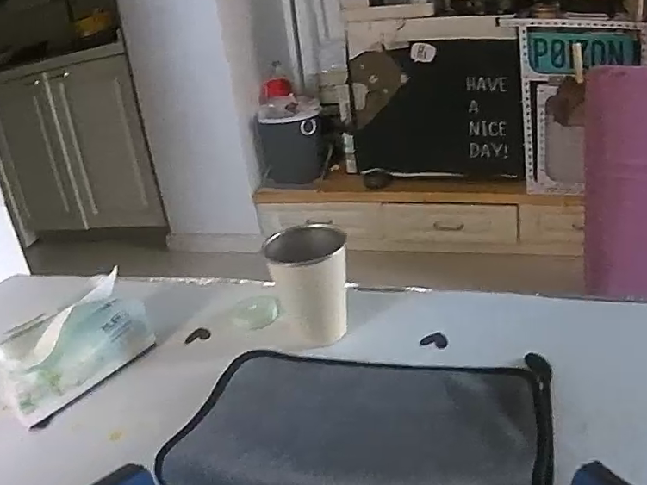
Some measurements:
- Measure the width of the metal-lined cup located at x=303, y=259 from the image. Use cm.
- 6.8 cm.
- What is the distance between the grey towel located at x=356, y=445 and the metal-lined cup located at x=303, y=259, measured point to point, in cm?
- 21.4 cm.
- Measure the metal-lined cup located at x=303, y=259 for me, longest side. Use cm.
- 11.2 cm.
